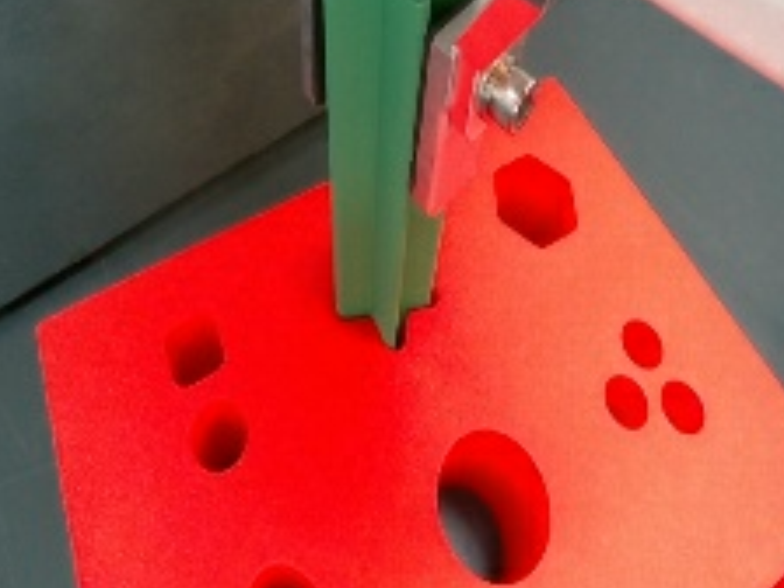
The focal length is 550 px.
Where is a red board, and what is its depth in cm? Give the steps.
Pixel: (229, 442)
Endpoints: (47, 381), (775, 381)
Size in the image = 775 - 47 = 728 px
Real size: about 25.7 cm
Distance = focal length * real size / size in the image = 550 * 25.7 / 728 = 19.4 cm
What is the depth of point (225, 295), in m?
0.200
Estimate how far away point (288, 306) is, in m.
0.200
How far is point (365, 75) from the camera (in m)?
0.130
